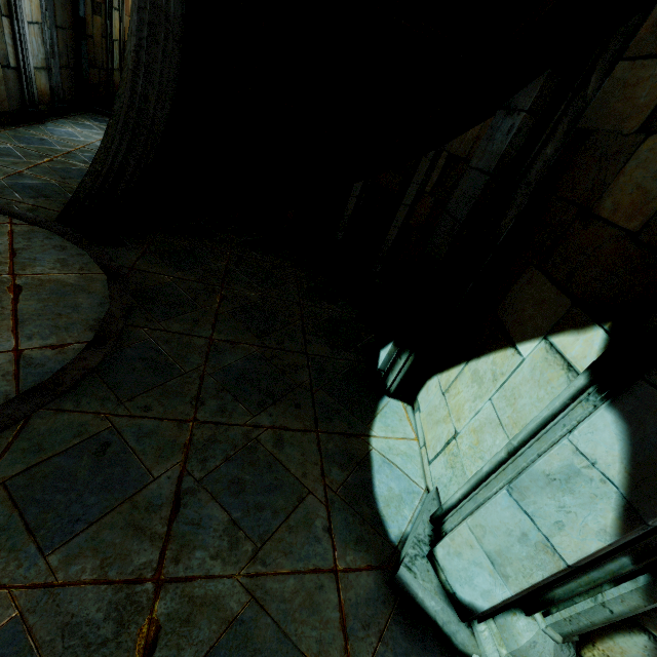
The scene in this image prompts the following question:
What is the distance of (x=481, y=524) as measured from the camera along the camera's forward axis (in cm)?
168

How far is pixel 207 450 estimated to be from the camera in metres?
2.22

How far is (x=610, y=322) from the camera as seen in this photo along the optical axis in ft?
5.04

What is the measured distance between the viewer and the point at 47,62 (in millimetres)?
6180

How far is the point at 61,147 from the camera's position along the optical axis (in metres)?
5.54

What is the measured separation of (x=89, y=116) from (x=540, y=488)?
34.3ft

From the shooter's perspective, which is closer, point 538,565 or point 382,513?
point 538,565

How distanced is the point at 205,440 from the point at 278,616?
1089mm

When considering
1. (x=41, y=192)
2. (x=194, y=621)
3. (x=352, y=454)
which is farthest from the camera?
(x=41, y=192)

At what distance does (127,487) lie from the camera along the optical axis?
6.20 ft

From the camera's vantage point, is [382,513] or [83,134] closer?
[382,513]

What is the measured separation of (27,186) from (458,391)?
5591 millimetres

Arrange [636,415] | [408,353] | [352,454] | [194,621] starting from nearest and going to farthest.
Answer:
[636,415] < [194,621] < [352,454] < [408,353]

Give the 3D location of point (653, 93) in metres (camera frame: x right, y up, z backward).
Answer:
(1.70, 1.22, -1.71)

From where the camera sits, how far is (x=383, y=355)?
3168mm

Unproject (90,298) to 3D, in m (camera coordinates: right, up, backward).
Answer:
(-2.16, 0.27, -2.98)

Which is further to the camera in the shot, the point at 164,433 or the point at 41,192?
the point at 41,192

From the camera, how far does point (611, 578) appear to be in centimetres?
134

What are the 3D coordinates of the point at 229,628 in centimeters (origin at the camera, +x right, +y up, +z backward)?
(-47, -143, -156)

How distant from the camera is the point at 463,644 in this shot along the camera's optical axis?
1.73 meters

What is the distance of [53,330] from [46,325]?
7cm

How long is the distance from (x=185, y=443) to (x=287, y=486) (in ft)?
2.44

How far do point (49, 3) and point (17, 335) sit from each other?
7407 millimetres
